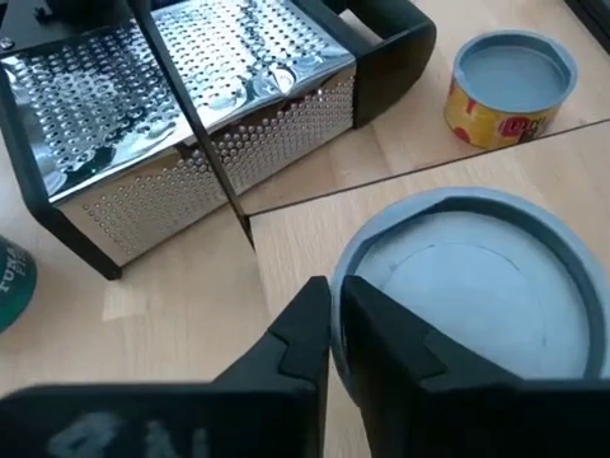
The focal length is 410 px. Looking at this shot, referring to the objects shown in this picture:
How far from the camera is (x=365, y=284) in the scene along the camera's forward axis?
0.324 ft

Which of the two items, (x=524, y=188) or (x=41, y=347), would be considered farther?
(x=41, y=347)

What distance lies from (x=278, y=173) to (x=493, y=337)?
0.18 m

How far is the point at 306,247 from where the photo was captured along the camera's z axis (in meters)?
0.18

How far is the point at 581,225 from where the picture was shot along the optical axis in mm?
167

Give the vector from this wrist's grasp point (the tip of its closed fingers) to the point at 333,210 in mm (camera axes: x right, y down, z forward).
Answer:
(3, -26, 76)

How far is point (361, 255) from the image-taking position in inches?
4.36

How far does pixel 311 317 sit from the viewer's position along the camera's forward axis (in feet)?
0.26

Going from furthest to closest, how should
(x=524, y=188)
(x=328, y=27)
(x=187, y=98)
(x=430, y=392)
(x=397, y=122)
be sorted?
1. (x=397, y=122)
2. (x=328, y=27)
3. (x=524, y=188)
4. (x=187, y=98)
5. (x=430, y=392)

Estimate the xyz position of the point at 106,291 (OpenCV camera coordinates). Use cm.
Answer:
(-11.2, 3.5, 23.1)

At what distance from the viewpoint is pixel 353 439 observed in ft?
0.46

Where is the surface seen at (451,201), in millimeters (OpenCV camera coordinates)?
(39, -7, 110)

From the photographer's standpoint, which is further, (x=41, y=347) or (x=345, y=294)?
(x=41, y=347)

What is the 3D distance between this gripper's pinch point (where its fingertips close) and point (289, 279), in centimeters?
6.5

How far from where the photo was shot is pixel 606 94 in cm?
25.1

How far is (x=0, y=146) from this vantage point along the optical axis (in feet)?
0.98

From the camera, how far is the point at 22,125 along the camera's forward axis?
192 mm

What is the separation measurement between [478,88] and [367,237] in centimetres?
16.6

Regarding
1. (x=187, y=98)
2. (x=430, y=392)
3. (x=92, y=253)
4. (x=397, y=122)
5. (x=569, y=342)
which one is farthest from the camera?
(x=397, y=122)

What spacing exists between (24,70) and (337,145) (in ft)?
0.58

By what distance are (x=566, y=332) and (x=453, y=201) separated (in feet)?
0.13

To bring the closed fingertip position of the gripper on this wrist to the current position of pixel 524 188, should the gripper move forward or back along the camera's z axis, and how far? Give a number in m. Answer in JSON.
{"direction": "forward", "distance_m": 0.069}

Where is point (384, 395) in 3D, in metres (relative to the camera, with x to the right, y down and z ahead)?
(0.015, 0.031, 0.077)

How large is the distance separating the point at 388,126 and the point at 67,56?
18.8cm

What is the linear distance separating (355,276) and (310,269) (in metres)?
0.07

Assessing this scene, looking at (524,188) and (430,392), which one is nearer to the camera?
(430,392)

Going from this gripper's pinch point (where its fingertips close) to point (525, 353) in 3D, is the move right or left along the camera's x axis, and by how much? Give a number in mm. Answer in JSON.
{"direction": "right", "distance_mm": 43}
